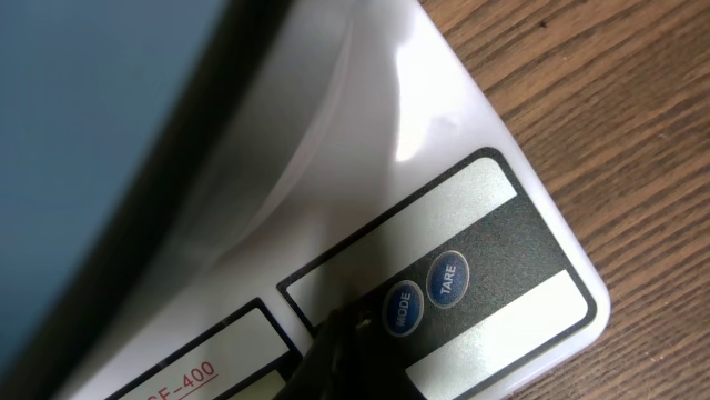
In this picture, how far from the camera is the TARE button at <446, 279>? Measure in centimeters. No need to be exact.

10 centimeters

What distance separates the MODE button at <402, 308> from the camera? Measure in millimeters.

96 millimeters

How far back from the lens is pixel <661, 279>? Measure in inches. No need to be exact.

4 inches

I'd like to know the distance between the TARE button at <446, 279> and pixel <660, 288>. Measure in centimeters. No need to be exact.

7 centimeters

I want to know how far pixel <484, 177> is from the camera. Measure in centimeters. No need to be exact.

9 centimeters

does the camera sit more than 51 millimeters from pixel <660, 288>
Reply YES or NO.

YES

